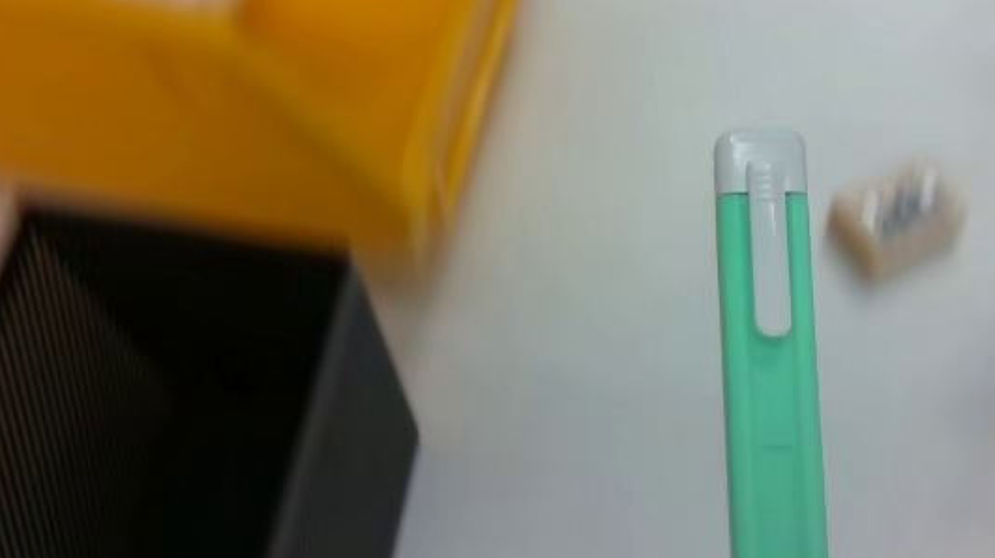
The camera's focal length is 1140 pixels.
Question: Can the hand, opened 10 centimetres, get around the eraser at (894,220)?
Answer: yes

Question: Which is at less depth: the eraser at (894,220) or the yellow trash can?
Answer: yellow trash can

